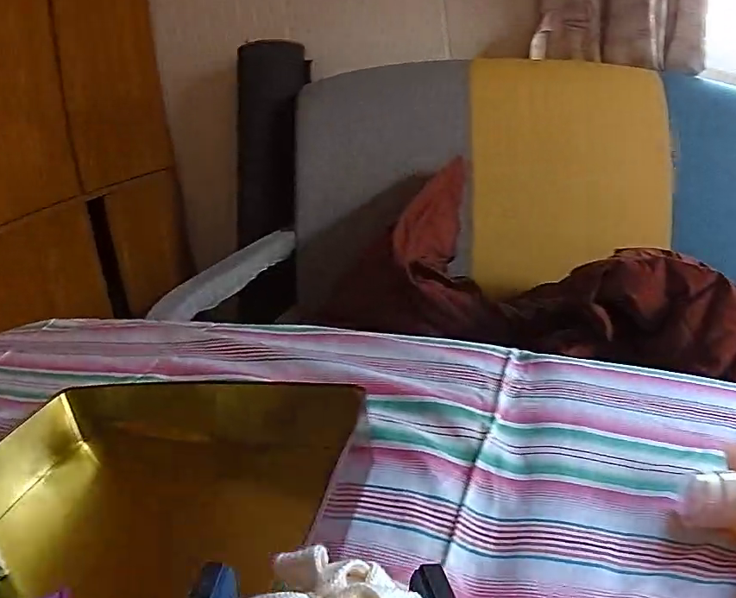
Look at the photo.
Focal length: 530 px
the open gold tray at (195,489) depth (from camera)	33 centimetres
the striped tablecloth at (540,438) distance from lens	36 centimetres
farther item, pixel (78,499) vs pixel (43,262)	pixel (43,262)
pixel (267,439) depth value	37 centimetres
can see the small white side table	NO
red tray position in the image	not in this picture
